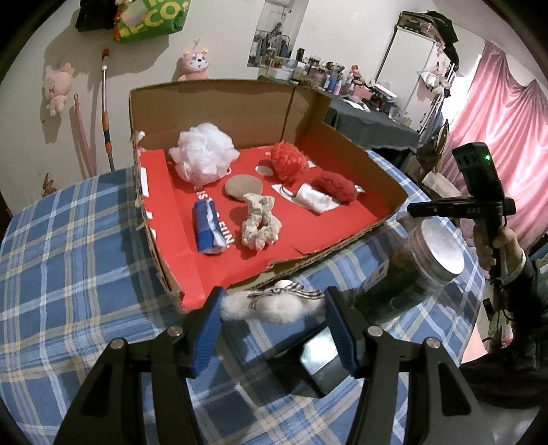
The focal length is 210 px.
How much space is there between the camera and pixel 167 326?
0.523 ft

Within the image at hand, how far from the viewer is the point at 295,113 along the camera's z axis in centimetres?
36.7

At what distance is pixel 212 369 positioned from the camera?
147 mm

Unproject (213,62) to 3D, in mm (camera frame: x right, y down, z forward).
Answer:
(-336, -967, 818)

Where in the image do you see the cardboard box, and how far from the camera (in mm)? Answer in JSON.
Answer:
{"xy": [219, 109], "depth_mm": 282}

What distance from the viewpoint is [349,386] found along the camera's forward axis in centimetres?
15.8

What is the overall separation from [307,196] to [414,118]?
2.013 metres

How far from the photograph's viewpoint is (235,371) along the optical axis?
0.151 metres

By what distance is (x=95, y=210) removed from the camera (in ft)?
0.697

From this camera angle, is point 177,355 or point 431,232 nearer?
point 177,355

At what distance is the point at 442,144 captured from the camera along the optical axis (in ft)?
4.646

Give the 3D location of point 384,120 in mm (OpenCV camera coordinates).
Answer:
(688, -731, 1032)

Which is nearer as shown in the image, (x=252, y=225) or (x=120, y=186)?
(x=252, y=225)

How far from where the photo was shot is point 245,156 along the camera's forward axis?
35.9cm

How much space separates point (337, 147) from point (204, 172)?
0.870 ft

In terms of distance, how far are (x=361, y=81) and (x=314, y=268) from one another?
1727 mm

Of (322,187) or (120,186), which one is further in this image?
(322,187)

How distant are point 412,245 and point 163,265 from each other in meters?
0.193

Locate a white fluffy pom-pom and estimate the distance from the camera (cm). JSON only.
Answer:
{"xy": [270, 306], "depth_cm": 9.3}
